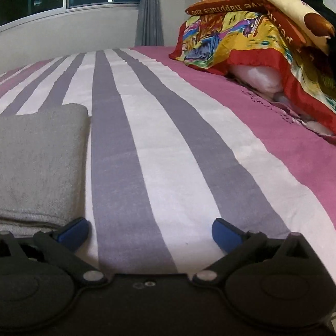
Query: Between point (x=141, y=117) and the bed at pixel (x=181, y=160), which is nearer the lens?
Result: The bed at pixel (x=181, y=160)
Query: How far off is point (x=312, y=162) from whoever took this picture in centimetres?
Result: About 24cm
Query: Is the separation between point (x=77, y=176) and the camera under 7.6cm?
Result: No
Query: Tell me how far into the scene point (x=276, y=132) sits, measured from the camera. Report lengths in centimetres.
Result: About 29cm
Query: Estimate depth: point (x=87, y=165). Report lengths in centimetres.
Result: About 17cm
